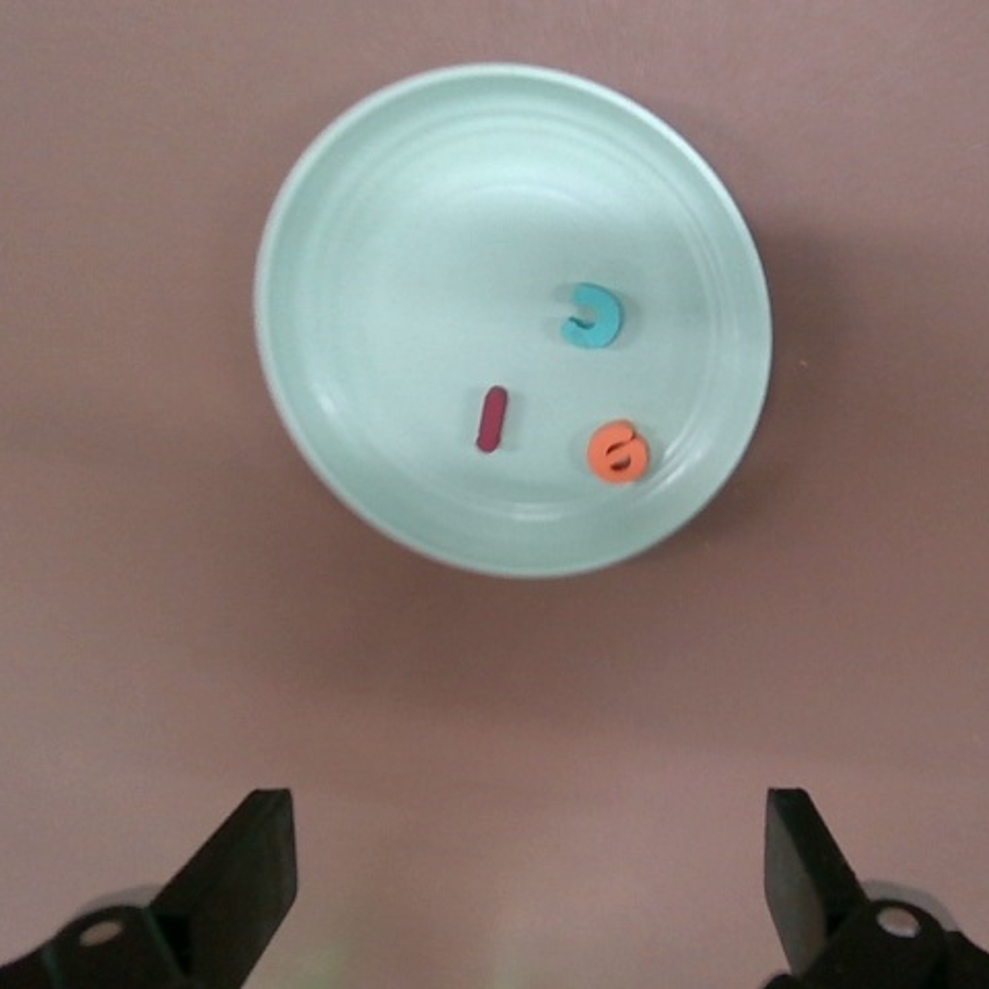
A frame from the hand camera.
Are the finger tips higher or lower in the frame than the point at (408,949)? In the frame, the finger tips appear higher than the point at (408,949).
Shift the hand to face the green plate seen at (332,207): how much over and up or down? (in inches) It needs 3.3 inches to the left and 6.3 inches up.
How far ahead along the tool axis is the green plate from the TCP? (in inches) Estimated 5.7 inches.
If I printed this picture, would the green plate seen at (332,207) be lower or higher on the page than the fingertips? In the picture, the green plate seen at (332,207) appears higher than the fingertips.
